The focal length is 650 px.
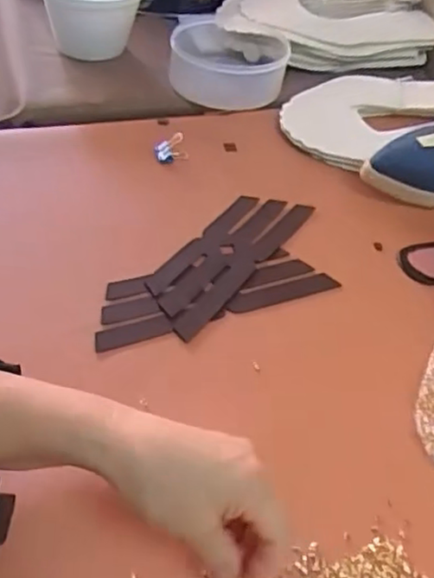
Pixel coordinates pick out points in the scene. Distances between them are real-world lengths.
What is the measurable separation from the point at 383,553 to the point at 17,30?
769mm

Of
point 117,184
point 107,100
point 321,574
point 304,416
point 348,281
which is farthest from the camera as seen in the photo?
point 107,100

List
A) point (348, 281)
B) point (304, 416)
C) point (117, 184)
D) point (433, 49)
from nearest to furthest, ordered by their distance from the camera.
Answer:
point (304, 416) < point (348, 281) < point (117, 184) < point (433, 49)

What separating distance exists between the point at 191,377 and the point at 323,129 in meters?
0.362

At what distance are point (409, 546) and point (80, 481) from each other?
21.2 cm

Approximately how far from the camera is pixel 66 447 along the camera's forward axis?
0.332 m

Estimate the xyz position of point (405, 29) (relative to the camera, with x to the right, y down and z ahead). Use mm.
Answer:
(235, -326, 861)

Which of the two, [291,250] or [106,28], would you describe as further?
[106,28]

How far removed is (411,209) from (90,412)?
44.2cm

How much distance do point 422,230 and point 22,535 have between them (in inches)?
17.97

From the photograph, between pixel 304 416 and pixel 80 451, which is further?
pixel 304 416

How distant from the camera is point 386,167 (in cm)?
65.4

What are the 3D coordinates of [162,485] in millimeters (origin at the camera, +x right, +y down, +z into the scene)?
(-28, 101, 326)

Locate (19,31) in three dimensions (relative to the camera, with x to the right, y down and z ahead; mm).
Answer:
(-263, -342, 853)

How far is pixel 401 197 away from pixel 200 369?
0.989 feet

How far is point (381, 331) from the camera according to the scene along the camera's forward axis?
1.768ft

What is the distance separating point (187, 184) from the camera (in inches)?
25.99

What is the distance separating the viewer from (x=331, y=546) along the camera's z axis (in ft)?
1.330

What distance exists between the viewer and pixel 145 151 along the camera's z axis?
690 millimetres

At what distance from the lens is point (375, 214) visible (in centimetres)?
65.8

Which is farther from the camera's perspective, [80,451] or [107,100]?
[107,100]

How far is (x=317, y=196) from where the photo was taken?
2.191 ft

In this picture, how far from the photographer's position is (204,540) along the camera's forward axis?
1.093 feet
